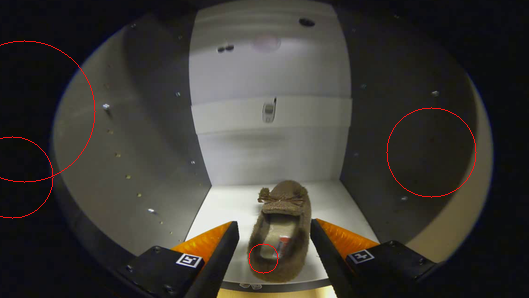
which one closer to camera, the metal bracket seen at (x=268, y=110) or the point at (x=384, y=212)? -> point at (x=384, y=212)
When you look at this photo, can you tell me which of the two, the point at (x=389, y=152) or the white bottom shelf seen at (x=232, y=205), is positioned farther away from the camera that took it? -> white bottom shelf seen at (x=232, y=205)
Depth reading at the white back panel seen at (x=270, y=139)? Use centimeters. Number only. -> 30.8
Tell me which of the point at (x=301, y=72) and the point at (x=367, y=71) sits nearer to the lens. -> point at (x=367, y=71)
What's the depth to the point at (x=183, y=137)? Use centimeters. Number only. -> 24.9
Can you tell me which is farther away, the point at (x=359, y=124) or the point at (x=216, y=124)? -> point at (x=216, y=124)
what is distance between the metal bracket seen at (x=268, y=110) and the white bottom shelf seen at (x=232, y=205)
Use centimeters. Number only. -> 22.5
